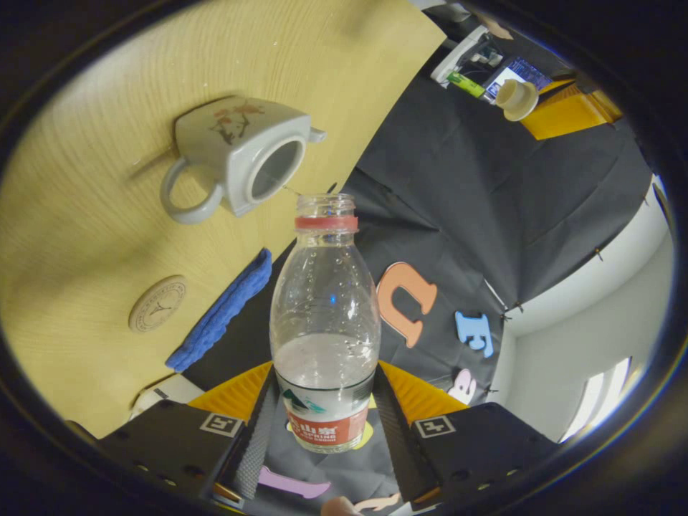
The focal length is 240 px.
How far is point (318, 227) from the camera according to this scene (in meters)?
0.105

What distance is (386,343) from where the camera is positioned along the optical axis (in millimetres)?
728

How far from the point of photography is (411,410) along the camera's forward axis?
78 millimetres

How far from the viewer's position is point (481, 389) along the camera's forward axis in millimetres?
880

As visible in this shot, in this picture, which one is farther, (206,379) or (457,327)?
(457,327)

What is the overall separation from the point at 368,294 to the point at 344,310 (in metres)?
0.016

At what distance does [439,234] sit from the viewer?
1146 mm

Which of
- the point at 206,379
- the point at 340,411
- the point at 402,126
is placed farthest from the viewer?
the point at 402,126

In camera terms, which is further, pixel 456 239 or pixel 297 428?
pixel 456 239

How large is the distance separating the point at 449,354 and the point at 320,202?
1.032m

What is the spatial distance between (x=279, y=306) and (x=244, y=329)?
547 mm

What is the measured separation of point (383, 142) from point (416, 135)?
14.6cm

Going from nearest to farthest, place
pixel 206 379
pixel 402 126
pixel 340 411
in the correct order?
pixel 340 411 < pixel 206 379 < pixel 402 126

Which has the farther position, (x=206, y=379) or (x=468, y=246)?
(x=468, y=246)

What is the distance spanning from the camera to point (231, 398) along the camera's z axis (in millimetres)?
80

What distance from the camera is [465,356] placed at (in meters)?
0.906

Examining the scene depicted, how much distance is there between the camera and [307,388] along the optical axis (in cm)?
9.9

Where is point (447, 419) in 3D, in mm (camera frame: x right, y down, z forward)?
(43, 71, 61)

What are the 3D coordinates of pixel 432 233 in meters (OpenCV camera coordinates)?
(0.459, -0.146, 1.118)

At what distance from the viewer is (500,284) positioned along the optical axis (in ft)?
3.969

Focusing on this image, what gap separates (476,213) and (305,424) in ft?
3.358

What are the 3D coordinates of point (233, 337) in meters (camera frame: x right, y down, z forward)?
(-0.298, 0.247, 0.537)

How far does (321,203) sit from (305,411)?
131 millimetres
